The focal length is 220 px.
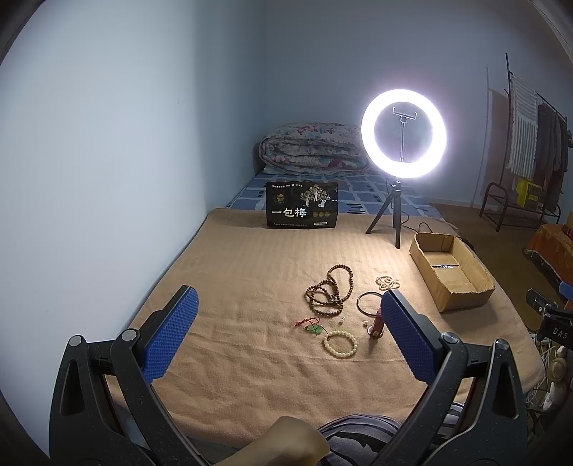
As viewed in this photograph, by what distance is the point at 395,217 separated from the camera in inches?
24.89

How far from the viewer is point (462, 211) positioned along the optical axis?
1667 millimetres

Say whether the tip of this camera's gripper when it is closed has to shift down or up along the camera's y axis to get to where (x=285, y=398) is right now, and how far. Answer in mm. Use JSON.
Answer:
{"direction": "down", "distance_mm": 230}

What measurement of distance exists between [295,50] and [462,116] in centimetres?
160.3

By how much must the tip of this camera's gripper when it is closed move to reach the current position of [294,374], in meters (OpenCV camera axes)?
(0.012, 0.208, 0.172)

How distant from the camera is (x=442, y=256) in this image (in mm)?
552

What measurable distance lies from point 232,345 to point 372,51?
2.017 meters

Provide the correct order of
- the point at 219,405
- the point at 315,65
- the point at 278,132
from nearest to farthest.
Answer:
the point at 219,405
the point at 278,132
the point at 315,65

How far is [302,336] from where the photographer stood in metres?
0.372

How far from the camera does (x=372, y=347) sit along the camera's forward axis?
1.104 ft

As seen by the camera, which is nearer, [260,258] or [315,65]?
[260,258]

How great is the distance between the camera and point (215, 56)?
0.661 meters

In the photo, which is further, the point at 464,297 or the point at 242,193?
the point at 242,193

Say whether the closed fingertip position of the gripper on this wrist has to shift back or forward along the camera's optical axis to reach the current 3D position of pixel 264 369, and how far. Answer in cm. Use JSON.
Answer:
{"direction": "forward", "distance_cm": 18.1}

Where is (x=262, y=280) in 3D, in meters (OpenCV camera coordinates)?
(-0.058, 0.129, 0.509)

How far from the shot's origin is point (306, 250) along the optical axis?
62.3 cm

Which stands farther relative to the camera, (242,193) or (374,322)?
(242,193)

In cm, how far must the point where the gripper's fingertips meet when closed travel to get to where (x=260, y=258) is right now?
46.2

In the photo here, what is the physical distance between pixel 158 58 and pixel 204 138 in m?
0.365

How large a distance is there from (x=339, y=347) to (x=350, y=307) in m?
0.103

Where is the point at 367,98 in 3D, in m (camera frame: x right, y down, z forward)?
(0.637, -1.018, 1.463)

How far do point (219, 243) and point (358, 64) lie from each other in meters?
1.689

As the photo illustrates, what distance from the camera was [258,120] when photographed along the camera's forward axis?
1388mm

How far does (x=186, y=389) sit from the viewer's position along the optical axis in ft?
0.855

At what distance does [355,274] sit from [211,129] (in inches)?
28.41

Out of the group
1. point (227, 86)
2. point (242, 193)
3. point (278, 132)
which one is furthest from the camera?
point (278, 132)

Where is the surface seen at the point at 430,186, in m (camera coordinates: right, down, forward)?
(1.376, -0.384, 1.772)
